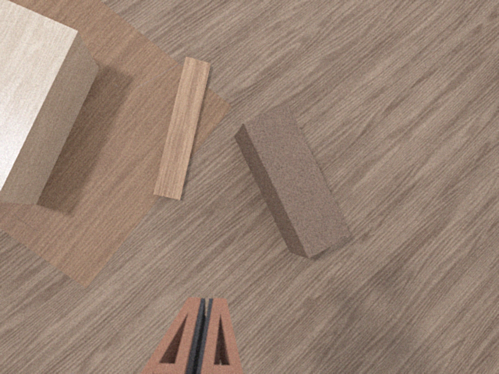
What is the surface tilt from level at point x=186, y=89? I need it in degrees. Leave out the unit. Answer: 0
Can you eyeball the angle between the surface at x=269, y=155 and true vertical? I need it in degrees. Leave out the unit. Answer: 90
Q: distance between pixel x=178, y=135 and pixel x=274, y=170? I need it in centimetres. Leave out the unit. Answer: 13
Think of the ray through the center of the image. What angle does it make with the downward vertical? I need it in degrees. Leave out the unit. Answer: 12
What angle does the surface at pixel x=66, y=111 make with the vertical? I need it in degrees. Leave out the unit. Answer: 0
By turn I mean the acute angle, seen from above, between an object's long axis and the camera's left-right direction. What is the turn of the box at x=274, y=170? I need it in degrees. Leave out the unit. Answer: 64
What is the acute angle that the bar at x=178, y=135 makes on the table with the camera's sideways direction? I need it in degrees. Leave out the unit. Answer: 78
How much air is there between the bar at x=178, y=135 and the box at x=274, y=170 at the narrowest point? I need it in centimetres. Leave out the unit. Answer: 5
